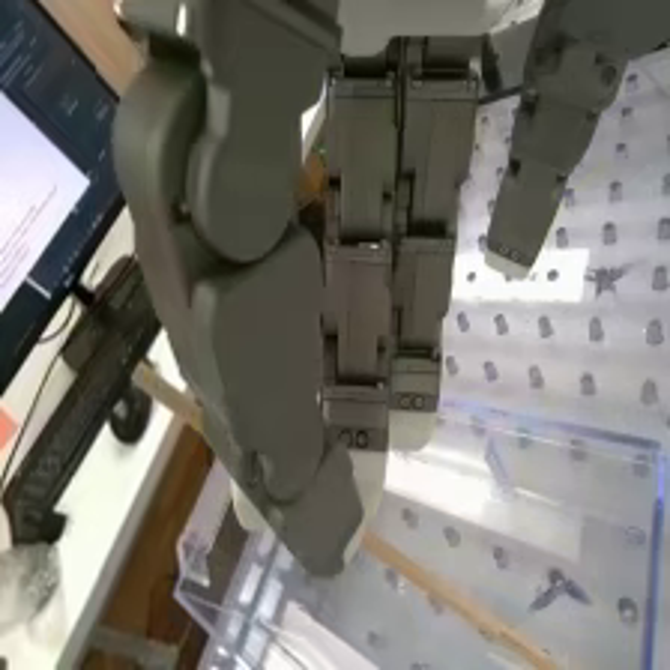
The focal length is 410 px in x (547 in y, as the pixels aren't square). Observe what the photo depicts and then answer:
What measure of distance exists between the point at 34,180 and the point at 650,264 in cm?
88.6

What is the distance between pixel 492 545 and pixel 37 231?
838mm

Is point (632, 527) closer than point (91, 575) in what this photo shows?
Yes

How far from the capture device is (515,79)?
1.090 ft

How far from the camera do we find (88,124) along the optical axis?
764 mm

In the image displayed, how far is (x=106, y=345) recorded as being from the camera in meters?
0.715

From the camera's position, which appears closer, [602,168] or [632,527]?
[632,527]

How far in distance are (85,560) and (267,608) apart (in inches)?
14.34

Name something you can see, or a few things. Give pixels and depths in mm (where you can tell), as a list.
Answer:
- clear container (569, 432)
- light wooden chopstick (447, 593): 190 mm

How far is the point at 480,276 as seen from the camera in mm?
273

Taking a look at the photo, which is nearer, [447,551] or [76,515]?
[447,551]

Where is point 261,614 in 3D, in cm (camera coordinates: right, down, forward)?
(-4.8, 13.0, 25.0)

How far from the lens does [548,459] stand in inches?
7.18

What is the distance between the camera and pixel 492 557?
0.193 metres

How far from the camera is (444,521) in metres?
0.212

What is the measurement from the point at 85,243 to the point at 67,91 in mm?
209

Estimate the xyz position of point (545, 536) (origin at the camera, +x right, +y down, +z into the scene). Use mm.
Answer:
(93, 69, 183)

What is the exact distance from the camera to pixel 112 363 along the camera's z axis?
0.668m
